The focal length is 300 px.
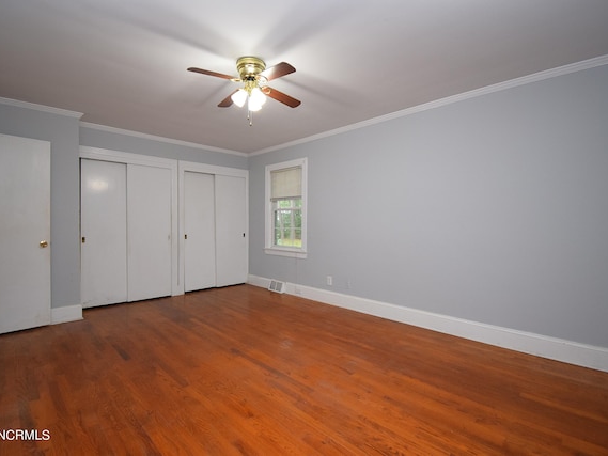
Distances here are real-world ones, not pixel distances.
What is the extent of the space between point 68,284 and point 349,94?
414cm

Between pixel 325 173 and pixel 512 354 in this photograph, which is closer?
pixel 512 354

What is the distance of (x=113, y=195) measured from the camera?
438 cm

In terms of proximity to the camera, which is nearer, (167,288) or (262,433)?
(262,433)

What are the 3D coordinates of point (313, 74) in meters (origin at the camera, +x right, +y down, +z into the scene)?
(0.08, -1.43, 2.74)

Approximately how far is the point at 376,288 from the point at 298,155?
8.24 ft

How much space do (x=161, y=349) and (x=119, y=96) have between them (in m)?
2.73

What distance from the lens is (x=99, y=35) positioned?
2109 mm

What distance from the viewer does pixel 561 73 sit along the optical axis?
2.70m

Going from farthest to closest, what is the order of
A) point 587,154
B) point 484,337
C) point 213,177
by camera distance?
point 213,177, point 484,337, point 587,154

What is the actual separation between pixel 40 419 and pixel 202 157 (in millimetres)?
4278

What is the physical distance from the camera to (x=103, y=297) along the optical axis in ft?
14.1

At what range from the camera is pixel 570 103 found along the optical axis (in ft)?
8.81

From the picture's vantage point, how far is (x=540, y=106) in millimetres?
2822

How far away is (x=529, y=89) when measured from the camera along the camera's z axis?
2.87 m

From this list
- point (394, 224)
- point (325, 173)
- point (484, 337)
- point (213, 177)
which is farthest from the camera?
point (213, 177)

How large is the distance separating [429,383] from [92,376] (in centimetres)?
271

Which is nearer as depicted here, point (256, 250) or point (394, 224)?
point (394, 224)

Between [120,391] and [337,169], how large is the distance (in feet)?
11.9

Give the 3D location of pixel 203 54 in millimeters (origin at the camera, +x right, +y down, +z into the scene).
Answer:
(-825, -1417, 2393)

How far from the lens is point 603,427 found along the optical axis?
6.15 ft

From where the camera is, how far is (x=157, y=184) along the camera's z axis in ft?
15.6

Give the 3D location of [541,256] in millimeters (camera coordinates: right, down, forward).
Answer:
(2214, 270, 2826)
